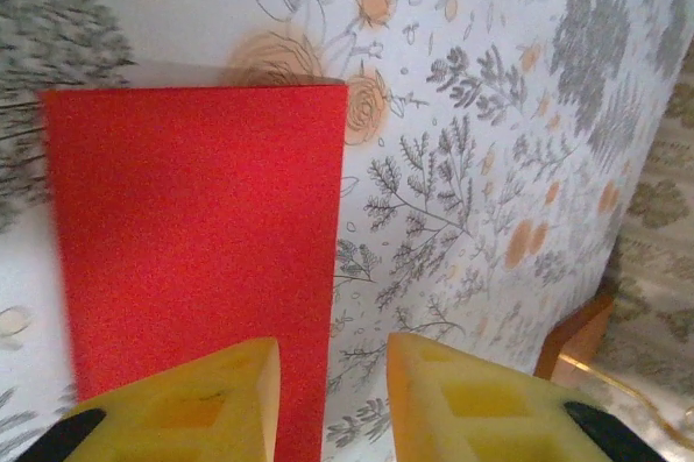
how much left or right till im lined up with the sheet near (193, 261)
Left by 4.1 centimeters.
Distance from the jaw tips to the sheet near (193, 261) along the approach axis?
About 4.2 centimeters.
